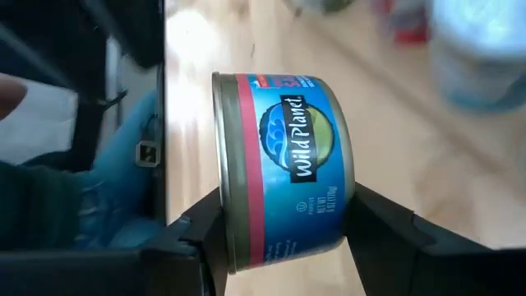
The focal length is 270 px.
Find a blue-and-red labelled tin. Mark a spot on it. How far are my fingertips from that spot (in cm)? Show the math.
Where the fingertips would meet: at (287, 193), depth ≈ 10.9 cm
Blue-and-red labelled tin: at (285, 152), depth ≈ 8.4 cm
Forward = object depth − fingertip depth = 8.4 − 10.9 = -2.5 cm
Right of the fingertips ≈ -0.3 cm
Down from the fingertips ≈ -1.7 cm
Total distance = √(forward² + right² + down²) = √((-2.5)² + (-0.3)² + (-1.7)²) = 3.0 cm
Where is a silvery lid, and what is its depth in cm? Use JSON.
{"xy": [481, 25], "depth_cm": 14.0}
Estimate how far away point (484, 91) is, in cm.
19.0
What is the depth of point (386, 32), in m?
0.281
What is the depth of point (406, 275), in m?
0.062
